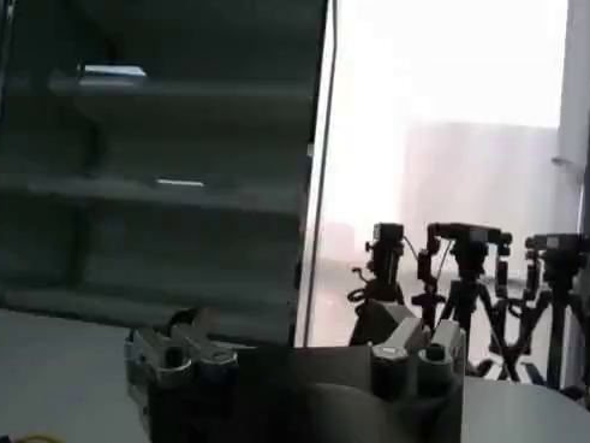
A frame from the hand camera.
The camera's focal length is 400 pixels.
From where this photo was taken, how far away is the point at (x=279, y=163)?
approx. 1.54m
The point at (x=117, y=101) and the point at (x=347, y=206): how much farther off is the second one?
approx. 0.30m
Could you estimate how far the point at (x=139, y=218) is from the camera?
approx. 1.55m
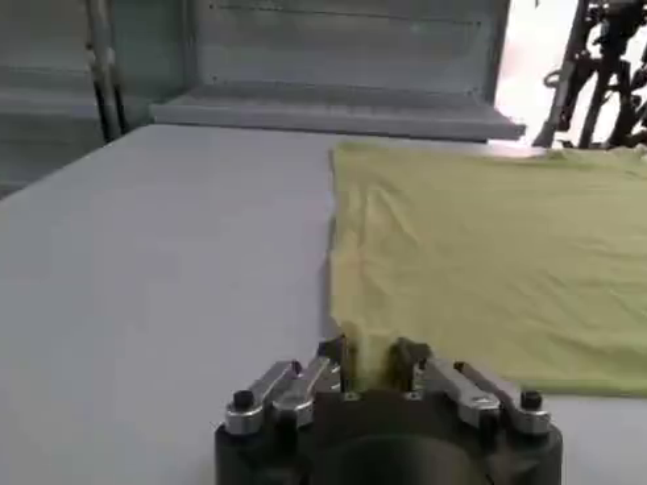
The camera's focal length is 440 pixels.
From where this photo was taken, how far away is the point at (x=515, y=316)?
approx. 0.24m
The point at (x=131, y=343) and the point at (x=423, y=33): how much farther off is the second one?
approx. 1.06m
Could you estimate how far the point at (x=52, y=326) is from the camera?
approx. 0.22m
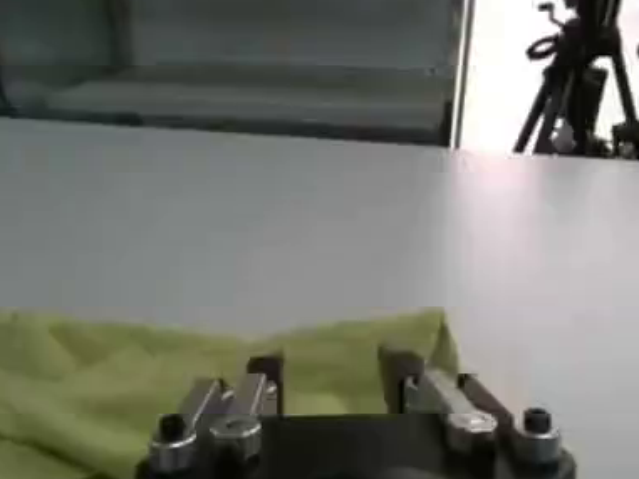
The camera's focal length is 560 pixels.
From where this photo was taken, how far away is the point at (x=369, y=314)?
approx. 0.34m
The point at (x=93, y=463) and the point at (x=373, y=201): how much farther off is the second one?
approx. 0.28m
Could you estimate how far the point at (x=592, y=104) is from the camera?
approx. 0.99m
